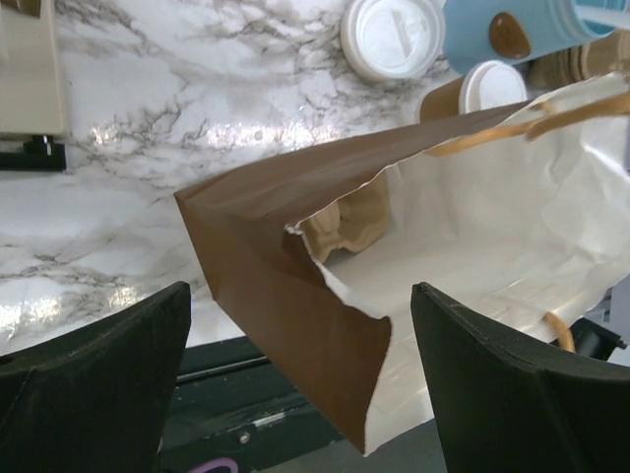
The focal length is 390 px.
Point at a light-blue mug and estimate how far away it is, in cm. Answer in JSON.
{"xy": [552, 27], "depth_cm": 37.4}
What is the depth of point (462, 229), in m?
0.318
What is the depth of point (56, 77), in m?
0.280
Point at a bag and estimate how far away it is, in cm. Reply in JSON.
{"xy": [510, 196], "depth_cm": 27.9}
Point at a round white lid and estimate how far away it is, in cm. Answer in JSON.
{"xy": [392, 38], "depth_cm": 40.1}
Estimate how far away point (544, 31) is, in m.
0.381
